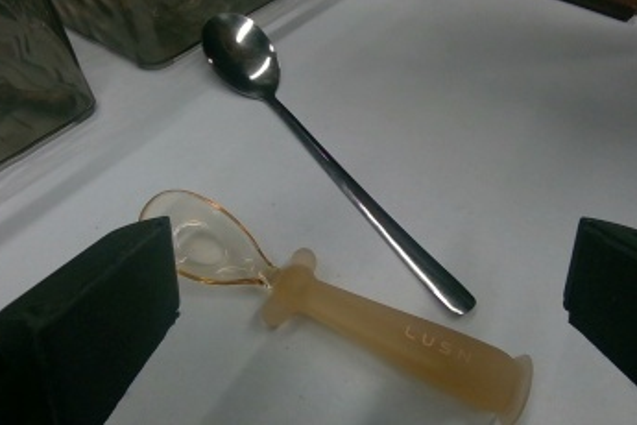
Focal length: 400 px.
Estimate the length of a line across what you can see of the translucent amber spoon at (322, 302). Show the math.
Physical span: about 14.2 cm
Endpoints: (141, 213), (525, 403)
Span in pixels = sqrt((525 - 141)^2 + (403 - 213)^2) = 428 px
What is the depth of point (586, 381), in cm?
12.7
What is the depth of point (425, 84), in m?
0.220
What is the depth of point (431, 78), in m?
0.224
